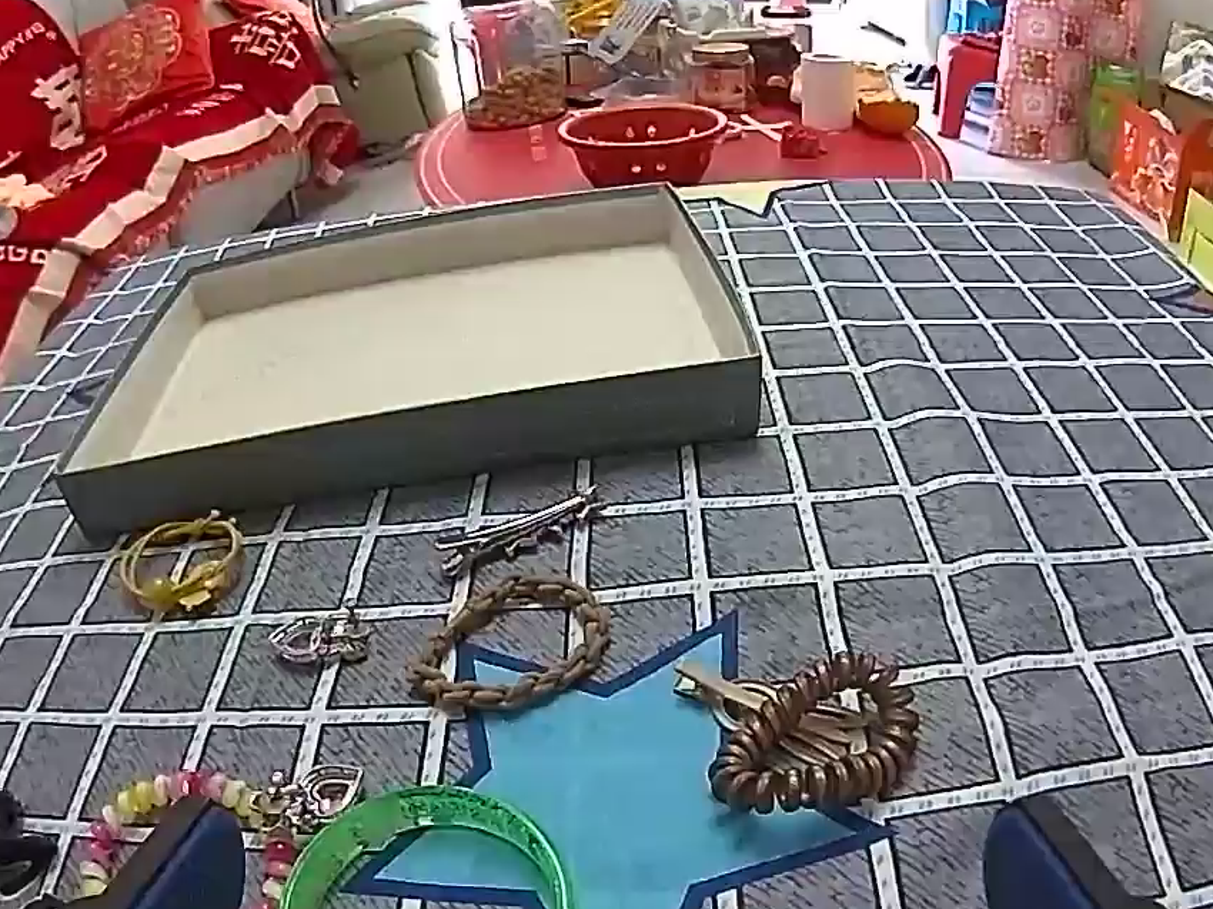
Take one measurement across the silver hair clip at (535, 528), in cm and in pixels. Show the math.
True span ~ 5.7 cm
Endpoints: (442, 560), (598, 508)
Span in pixels = sqrt((598 - 442)**2 + (560 - 508)**2) = 164 px
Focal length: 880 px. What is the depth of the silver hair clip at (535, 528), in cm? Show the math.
Distance from the camera = focal length * true span / span in pixels = 880 * 5.7 / 164 = 30.6 cm
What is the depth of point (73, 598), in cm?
30.4
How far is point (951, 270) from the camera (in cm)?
44.2
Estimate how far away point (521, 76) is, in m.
1.147
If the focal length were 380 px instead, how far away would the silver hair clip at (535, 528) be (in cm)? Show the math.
Distance from the camera = focal length * true span / span in pixels = 380 * 5.7 / 164 = 13.2 cm
